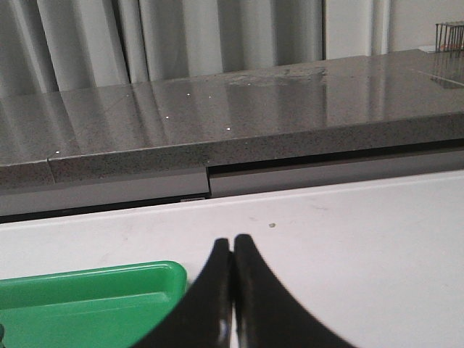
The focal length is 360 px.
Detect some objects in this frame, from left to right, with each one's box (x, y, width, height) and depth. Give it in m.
green plastic tray: [0, 261, 186, 87], 0.374 m
gray curtain: [0, 0, 322, 97], 1.104 m
black wire rack: [435, 21, 29, 33], 0.961 m

